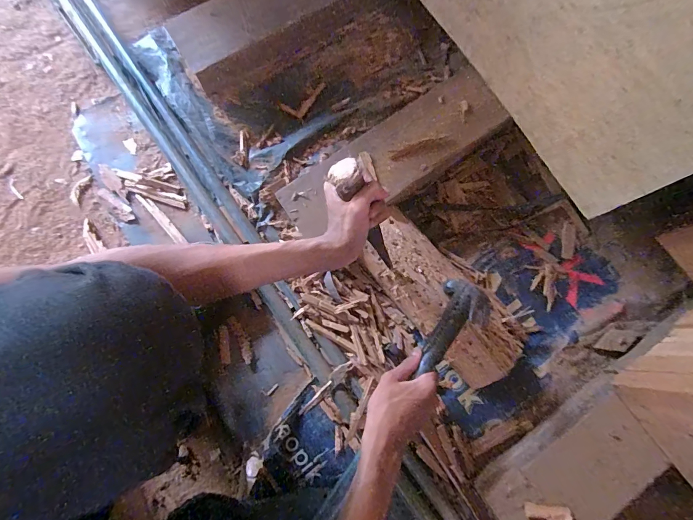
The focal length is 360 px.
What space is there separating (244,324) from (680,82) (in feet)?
2.053

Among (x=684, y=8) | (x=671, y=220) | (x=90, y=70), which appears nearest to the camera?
(x=684, y=8)

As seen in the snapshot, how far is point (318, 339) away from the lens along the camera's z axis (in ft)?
1.895

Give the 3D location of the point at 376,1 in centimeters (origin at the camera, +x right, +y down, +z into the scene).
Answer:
(5.5, -47.4, 66.5)

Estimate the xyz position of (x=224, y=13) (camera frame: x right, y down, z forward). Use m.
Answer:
(-0.212, -0.426, 0.628)

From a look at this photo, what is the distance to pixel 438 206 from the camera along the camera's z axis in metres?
0.642

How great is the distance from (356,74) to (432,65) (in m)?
0.144

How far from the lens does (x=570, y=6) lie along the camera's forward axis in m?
0.439

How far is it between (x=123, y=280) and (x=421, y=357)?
35.1 cm

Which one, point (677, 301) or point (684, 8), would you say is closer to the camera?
point (684, 8)

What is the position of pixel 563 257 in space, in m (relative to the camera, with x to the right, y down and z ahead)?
(0.374, -0.005, 0.627)

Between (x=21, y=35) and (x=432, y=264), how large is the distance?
0.945 m

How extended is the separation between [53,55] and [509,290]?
0.991m

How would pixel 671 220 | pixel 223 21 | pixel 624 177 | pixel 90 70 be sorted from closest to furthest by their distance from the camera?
1. pixel 624 177
2. pixel 671 220
3. pixel 223 21
4. pixel 90 70

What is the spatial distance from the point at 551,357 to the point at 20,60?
1.146 m

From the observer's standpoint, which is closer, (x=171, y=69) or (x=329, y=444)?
(x=329, y=444)

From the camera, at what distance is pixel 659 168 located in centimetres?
44.4

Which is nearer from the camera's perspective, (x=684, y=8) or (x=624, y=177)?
(x=684, y=8)

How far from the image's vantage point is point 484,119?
592 millimetres

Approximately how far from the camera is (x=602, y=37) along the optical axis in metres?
0.424

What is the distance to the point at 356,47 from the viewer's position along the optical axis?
0.689 metres

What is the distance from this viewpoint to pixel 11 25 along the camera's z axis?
2.467 ft

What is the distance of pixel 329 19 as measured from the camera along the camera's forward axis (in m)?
0.659
